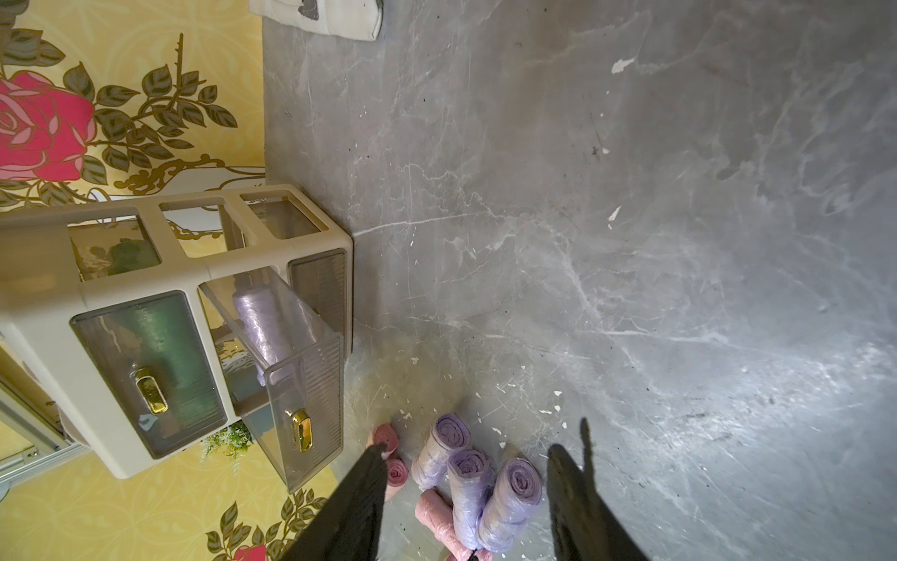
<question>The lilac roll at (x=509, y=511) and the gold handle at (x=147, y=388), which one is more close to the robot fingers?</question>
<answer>The lilac roll</answer>
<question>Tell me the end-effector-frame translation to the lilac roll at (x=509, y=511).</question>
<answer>4.1 cm right, 18.7 cm down, 9.3 cm forward</answer>
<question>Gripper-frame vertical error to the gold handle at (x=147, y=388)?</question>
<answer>11.9 cm down</answer>
